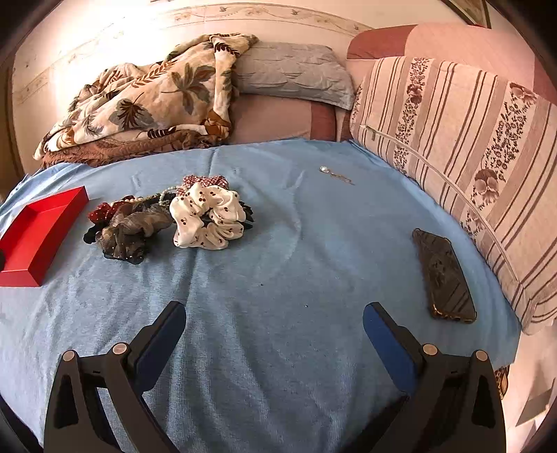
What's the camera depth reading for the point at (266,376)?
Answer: about 14.3 centimetres
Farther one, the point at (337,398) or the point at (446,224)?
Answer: the point at (446,224)
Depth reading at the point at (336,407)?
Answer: about 12.4 centimetres
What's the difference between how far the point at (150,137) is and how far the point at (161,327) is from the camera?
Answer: about 40.3 centimetres
